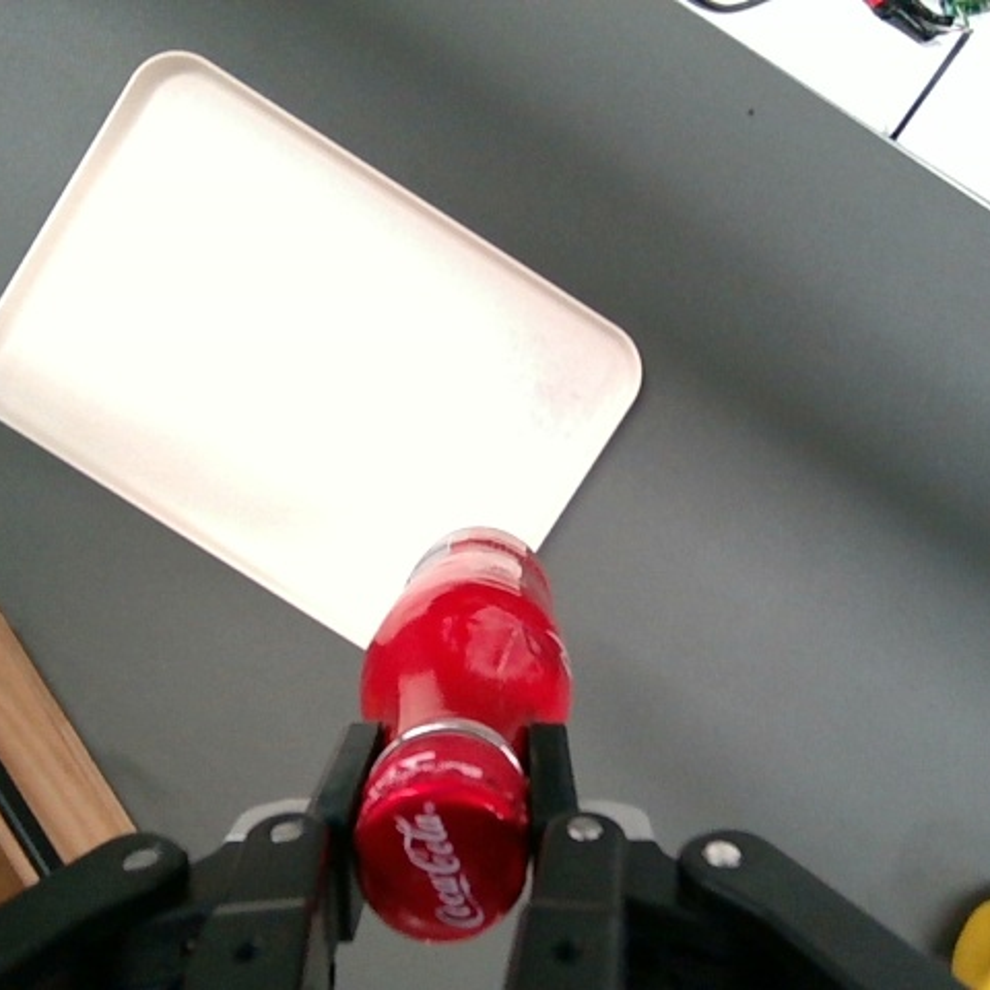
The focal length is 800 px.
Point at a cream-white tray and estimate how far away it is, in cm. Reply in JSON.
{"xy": [240, 328], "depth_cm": 52.0}
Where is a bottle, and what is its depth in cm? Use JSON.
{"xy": [465, 669], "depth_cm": 15.5}
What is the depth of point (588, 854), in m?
0.102
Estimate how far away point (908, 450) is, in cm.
53.2
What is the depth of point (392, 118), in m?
0.511
